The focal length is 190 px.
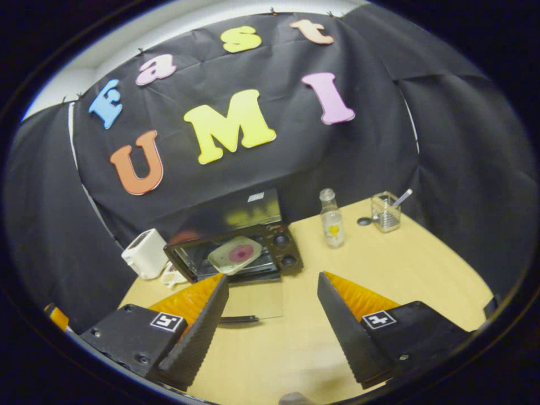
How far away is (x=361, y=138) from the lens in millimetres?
714

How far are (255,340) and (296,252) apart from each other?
26.8cm

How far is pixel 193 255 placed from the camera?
1.635ft

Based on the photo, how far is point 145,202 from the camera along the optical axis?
772 mm

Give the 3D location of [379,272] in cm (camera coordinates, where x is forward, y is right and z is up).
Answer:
(36.5, 28.2, -20.0)

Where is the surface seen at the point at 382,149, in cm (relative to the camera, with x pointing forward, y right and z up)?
(73.1, 55.7, 29.9)

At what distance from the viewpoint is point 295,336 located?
0.276 meters

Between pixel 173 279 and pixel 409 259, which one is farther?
pixel 173 279

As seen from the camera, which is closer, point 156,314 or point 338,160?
point 156,314

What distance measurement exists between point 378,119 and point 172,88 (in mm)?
1017

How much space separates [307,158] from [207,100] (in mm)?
543

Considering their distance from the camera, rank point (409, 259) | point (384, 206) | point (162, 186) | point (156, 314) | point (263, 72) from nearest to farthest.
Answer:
1. point (156, 314)
2. point (409, 259)
3. point (384, 206)
4. point (263, 72)
5. point (162, 186)

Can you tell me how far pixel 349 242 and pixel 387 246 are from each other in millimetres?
129

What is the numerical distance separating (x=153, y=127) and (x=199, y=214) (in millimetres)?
555

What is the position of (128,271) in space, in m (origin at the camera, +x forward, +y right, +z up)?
(0.641, -0.726, -0.394)

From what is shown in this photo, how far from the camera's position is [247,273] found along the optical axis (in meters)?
0.476

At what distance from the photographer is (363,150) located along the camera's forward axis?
73.5 cm

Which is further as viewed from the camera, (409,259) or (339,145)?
(339,145)

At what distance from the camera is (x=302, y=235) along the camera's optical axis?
25.55 inches

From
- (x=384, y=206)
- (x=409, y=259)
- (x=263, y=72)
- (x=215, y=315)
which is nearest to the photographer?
(x=215, y=315)

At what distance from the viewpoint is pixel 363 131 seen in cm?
70.3

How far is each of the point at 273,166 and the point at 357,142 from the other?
41.4cm

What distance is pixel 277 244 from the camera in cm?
40.3
